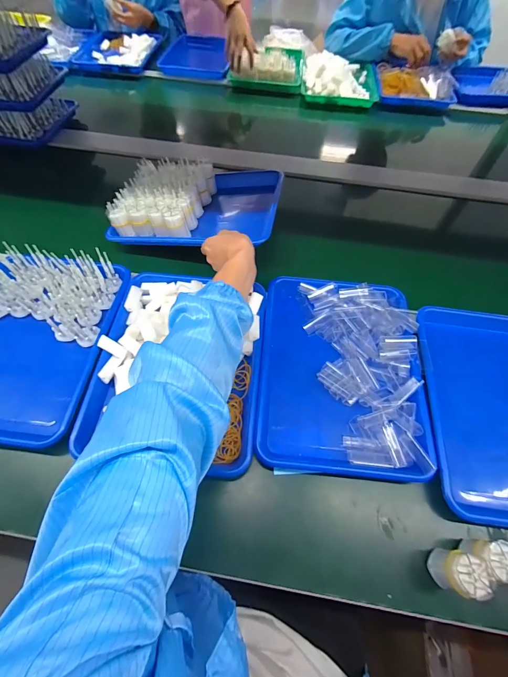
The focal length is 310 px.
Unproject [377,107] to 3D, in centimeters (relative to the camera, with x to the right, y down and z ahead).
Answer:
(42.4, -79.4, 105.5)

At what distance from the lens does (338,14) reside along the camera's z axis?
1.144m

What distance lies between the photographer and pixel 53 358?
505 millimetres

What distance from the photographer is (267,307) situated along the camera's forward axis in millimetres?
542

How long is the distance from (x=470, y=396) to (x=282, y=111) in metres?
1.122

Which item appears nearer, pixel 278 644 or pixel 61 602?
pixel 61 602

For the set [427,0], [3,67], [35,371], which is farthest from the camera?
[427,0]

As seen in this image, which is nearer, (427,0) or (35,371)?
(35,371)

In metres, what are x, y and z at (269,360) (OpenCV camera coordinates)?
(0.025, 0.035, 0.496)

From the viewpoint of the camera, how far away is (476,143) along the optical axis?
1174 mm

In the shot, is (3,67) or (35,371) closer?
(35,371)

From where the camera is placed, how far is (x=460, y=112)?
1125 mm

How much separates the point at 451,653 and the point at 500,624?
1.758ft

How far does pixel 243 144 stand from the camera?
1248 millimetres

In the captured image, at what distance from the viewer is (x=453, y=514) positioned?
0.394 meters

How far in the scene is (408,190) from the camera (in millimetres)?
1021

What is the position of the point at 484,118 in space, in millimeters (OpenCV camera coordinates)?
(824, -786, 1100)

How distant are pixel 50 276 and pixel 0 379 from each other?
0.612 feet

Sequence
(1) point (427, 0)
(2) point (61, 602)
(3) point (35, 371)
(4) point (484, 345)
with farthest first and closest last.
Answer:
1. (1) point (427, 0)
2. (4) point (484, 345)
3. (3) point (35, 371)
4. (2) point (61, 602)

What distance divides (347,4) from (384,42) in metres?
0.208

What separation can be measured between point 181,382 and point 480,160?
1.492 m

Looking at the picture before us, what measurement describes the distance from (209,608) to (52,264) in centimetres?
55.9

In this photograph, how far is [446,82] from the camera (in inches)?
39.62
